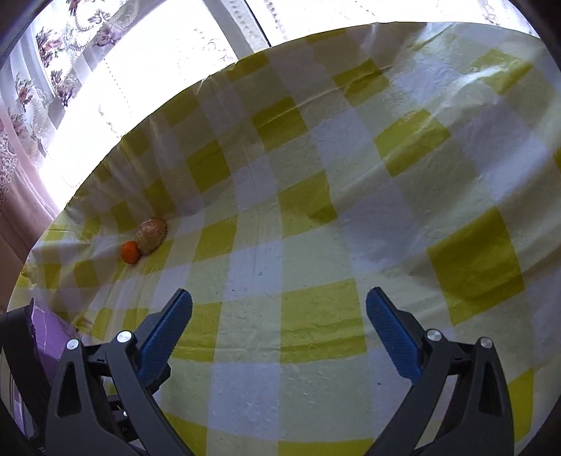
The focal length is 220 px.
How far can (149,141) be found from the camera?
27.5 cm

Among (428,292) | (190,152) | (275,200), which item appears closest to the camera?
(428,292)

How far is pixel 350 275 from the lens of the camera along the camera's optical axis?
15.0 cm

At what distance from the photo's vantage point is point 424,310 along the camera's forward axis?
0.353 feet

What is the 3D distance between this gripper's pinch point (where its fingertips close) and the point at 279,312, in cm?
3.3

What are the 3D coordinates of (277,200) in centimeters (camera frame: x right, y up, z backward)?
(-0.3, 3.3, -23.1)

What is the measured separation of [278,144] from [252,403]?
0.830ft

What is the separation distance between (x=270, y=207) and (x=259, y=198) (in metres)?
0.022

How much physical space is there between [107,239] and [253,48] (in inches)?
17.88

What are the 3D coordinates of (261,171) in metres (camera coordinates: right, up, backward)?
(-0.022, 0.070, -0.249)

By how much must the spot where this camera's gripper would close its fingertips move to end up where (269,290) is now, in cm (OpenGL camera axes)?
(-0.9, -1.1, -4.1)

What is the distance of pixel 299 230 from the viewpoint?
0.200 m

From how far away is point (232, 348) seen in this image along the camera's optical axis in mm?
146

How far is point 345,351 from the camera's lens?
115 millimetres

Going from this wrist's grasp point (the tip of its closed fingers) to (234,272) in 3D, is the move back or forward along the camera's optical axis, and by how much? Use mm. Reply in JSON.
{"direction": "forward", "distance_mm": 71}

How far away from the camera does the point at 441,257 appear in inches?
4.32

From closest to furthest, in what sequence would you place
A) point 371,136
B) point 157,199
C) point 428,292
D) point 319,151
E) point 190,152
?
point 428,292 → point 371,136 → point 319,151 → point 190,152 → point 157,199

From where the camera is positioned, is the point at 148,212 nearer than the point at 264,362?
No

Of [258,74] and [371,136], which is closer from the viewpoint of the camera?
[371,136]

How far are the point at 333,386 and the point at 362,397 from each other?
0.019 meters

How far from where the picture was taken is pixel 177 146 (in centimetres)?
27.5

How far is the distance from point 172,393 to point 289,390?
0.108m

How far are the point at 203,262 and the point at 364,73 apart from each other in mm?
289

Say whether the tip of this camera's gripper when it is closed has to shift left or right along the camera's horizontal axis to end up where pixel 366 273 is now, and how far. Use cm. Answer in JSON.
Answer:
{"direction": "right", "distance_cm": 6.1}

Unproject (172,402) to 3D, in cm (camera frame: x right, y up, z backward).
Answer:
(-9.2, -14.6, -12.4)

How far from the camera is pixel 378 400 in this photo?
0.085 metres

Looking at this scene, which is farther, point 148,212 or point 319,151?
point 148,212
